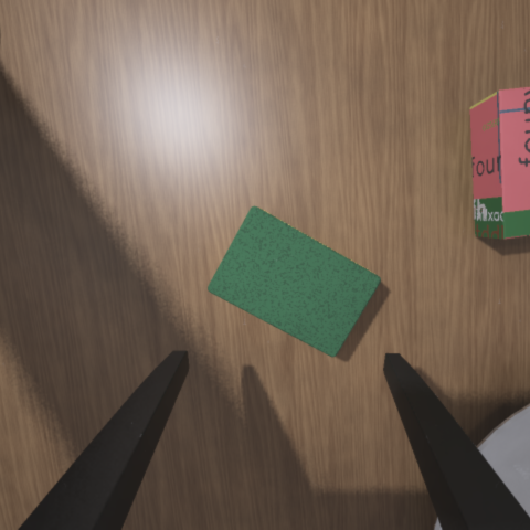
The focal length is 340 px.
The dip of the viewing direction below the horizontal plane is 82°.
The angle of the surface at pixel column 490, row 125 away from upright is 0°.
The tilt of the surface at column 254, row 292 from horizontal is 0°.
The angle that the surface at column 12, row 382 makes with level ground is 0°.
